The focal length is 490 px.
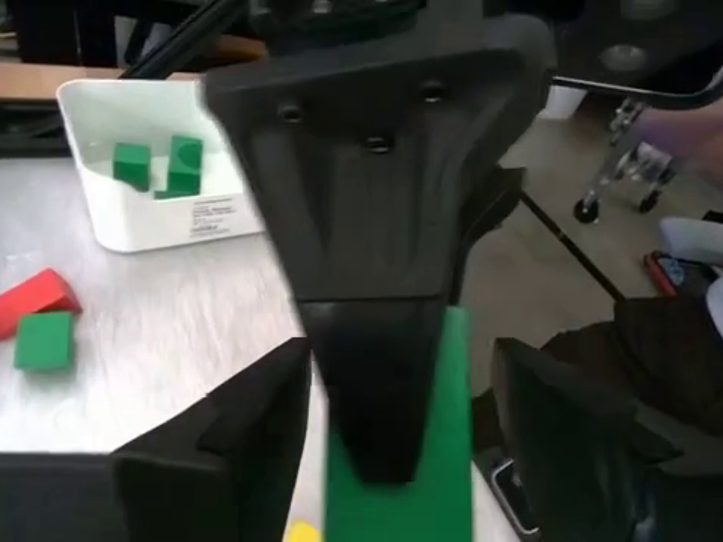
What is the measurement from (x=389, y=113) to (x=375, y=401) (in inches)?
2.11

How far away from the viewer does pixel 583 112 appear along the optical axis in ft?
11.08

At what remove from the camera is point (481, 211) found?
126mm

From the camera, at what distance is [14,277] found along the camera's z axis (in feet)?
1.14

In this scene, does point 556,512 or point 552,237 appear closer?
point 556,512

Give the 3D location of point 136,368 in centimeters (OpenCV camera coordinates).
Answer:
(-15.6, 6.7, 33.0)

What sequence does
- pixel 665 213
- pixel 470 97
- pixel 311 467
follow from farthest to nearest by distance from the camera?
1. pixel 665 213
2. pixel 311 467
3. pixel 470 97

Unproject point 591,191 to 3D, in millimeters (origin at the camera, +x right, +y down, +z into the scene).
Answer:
(1065, -367, 2301)

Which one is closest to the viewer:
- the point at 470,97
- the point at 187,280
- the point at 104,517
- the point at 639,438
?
the point at 104,517

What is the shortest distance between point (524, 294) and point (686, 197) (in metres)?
1.61

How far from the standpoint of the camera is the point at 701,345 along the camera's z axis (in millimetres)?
768

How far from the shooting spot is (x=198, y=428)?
0.211 feet

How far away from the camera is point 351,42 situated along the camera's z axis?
0.08 m

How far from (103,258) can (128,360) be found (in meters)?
0.10

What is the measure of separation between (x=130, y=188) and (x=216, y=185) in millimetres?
142

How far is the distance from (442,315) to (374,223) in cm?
2.1

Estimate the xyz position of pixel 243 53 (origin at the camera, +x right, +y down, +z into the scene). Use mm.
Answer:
(-122, -225, 499)

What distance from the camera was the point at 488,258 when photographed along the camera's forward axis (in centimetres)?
193.1

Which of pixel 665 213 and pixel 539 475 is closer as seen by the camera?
pixel 539 475

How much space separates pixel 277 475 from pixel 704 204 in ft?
10.63

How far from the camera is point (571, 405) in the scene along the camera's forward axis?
0.07m

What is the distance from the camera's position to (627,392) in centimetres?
80.6

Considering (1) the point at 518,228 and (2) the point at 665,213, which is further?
(2) the point at 665,213
